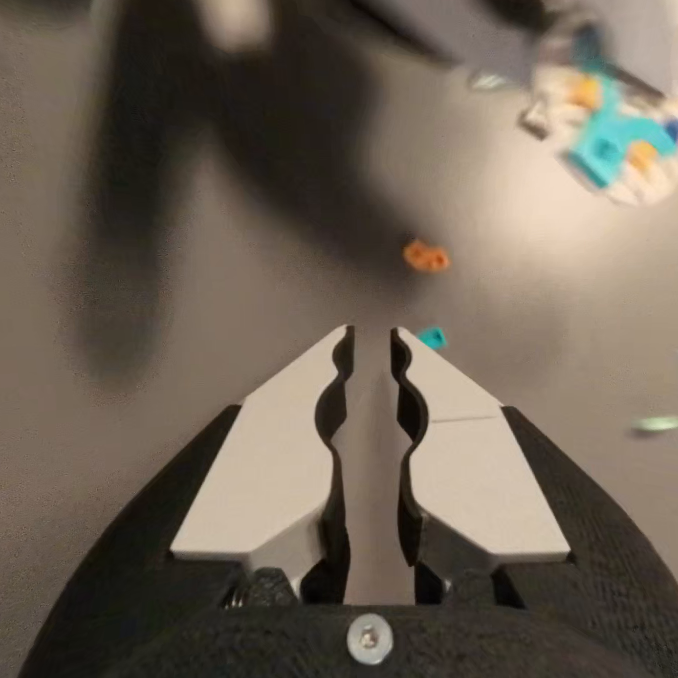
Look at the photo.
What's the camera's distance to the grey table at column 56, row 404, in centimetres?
~15 cm
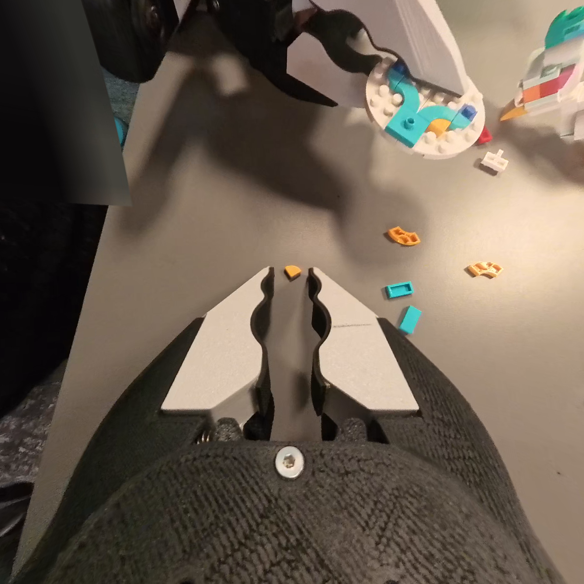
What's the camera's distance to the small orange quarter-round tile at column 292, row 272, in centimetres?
~15 cm
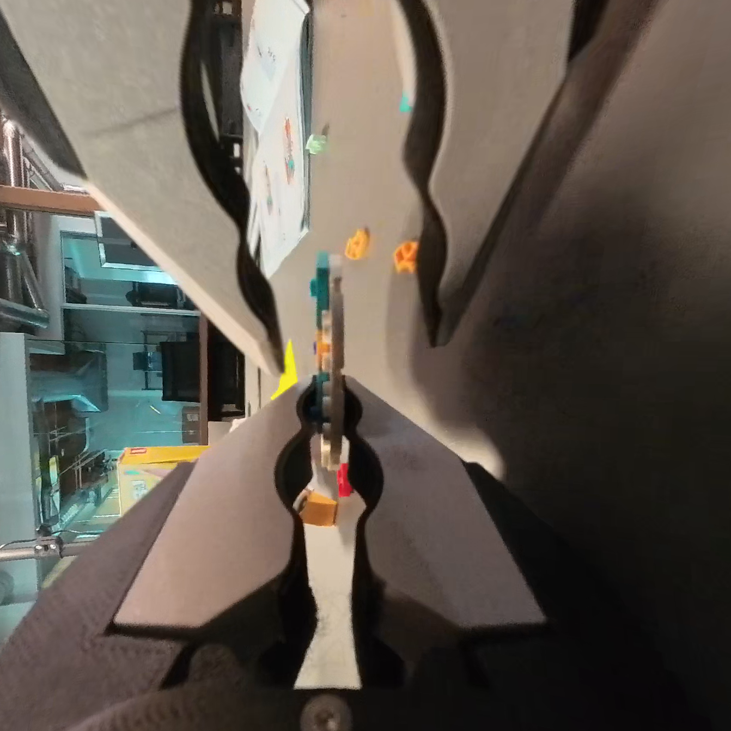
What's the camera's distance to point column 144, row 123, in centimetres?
~7 cm
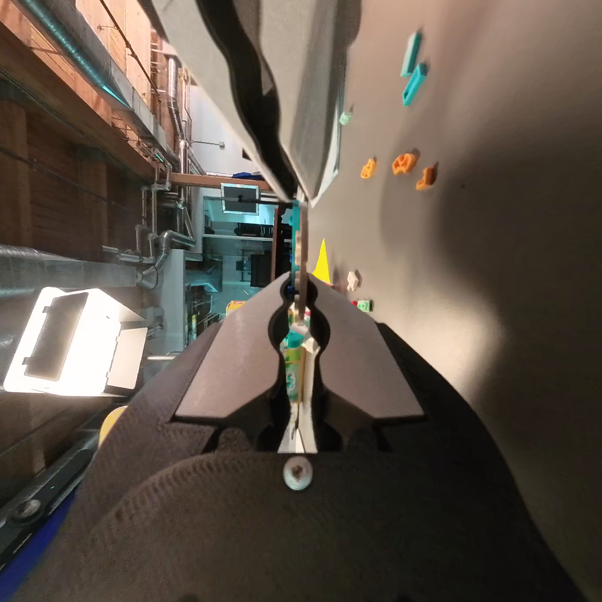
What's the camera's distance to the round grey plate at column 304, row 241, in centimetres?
~11 cm
